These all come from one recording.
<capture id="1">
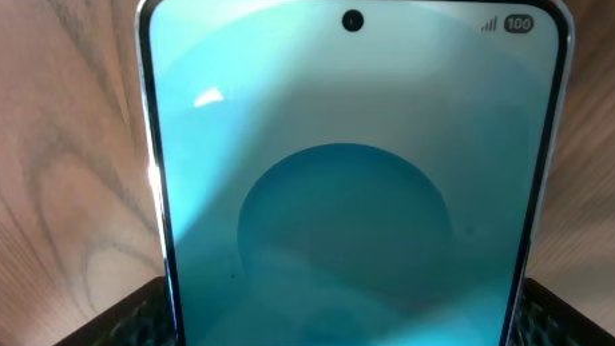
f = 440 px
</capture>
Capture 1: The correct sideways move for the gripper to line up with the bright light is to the left.
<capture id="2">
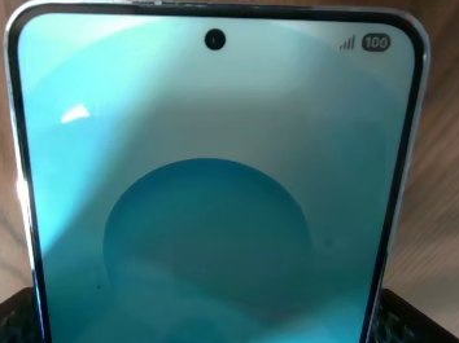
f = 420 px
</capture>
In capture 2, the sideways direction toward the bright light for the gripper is left.
